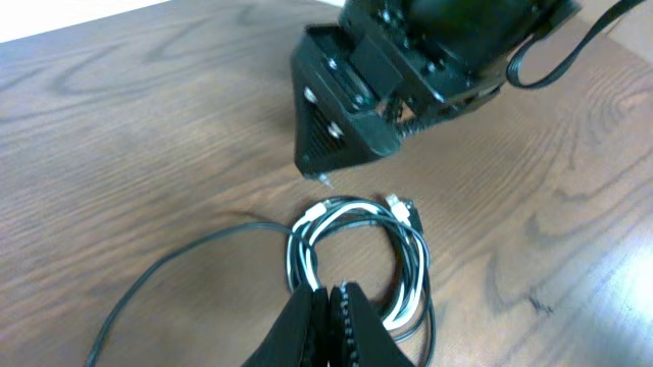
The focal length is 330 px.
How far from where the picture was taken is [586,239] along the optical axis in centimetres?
36.6

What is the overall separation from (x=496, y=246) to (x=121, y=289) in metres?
0.355

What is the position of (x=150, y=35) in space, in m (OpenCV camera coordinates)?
(-0.234, -0.195, 0.430)

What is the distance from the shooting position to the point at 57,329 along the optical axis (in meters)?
0.250

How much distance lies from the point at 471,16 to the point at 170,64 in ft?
1.255

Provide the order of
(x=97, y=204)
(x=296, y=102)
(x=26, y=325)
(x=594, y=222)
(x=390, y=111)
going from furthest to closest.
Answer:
(x=594, y=222) → (x=97, y=204) → (x=26, y=325) → (x=296, y=102) → (x=390, y=111)

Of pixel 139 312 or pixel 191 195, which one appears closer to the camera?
pixel 139 312

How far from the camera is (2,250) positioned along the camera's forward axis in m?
0.273

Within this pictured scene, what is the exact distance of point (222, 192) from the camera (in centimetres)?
33.1

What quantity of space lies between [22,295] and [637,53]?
0.921 m

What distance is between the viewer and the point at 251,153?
359 millimetres

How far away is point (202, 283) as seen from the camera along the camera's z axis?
0.283 metres

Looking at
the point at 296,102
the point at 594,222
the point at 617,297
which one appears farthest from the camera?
the point at 594,222

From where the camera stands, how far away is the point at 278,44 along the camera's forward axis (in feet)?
1.502

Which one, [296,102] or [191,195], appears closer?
[296,102]

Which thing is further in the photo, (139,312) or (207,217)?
(207,217)

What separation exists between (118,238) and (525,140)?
48.0 cm

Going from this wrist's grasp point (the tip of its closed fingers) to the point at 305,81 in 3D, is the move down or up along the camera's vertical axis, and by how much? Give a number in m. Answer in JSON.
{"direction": "up", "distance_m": 0.081}

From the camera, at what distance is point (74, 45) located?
0.400m

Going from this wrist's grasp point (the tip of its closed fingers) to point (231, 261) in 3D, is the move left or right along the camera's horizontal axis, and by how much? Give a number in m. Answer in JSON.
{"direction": "left", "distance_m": 0.087}

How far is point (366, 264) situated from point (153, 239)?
0.196m

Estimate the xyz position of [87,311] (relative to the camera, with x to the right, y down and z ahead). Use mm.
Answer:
(-191, 101, 259)

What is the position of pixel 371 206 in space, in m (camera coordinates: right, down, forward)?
(0.042, 0.022, 0.329)

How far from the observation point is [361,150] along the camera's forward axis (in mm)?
150

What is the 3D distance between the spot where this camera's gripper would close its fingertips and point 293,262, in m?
0.212

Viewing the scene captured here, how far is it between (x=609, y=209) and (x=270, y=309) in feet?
1.347

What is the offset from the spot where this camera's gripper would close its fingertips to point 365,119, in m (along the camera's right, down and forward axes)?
(0.017, -0.062, 0.054)
